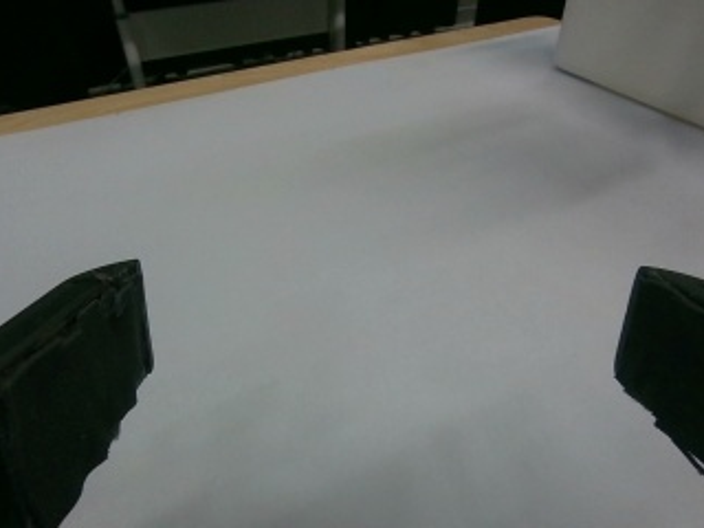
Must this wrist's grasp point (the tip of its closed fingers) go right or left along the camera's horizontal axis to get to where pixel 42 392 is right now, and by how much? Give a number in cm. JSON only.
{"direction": "left", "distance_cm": 4.6}

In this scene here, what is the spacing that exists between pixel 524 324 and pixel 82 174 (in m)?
0.282

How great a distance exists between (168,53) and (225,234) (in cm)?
157.9

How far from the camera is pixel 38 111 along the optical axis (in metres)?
0.418

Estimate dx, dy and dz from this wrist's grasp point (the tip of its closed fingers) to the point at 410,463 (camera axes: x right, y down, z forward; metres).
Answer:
(0.014, 0.062, 0.054)

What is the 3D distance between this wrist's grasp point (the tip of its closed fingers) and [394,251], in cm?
14.2

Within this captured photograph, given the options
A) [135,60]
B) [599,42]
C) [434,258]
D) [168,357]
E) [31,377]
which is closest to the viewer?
[31,377]

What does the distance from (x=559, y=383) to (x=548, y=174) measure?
169mm

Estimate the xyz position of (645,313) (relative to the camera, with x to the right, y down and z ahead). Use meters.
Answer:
(0.051, 0.009, 0.084)

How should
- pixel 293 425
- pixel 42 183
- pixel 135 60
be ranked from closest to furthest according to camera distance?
pixel 293 425 → pixel 42 183 → pixel 135 60

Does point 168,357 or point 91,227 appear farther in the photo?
point 91,227

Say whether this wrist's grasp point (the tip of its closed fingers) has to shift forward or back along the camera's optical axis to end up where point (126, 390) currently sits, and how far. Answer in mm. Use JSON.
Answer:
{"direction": "back", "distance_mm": 34}

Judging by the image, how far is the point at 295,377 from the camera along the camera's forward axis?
19.3 centimetres

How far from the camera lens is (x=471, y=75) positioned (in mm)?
451

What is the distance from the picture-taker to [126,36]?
146.8cm

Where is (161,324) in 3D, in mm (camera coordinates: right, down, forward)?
(-86, 27, 212)

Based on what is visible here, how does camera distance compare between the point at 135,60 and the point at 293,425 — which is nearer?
the point at 293,425

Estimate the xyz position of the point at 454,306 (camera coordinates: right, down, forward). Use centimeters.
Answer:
(4.7, 2.0, 22.4)

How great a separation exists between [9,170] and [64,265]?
0.122 meters

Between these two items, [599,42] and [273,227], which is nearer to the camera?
[273,227]

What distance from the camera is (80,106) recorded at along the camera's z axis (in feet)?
1.408

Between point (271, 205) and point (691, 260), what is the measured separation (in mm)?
231

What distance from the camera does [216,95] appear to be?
16.10 inches

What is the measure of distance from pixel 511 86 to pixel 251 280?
12.64 inches

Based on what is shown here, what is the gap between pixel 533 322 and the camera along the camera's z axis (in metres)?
0.219

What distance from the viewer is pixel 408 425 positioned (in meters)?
0.178

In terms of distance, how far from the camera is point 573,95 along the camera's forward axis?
418mm
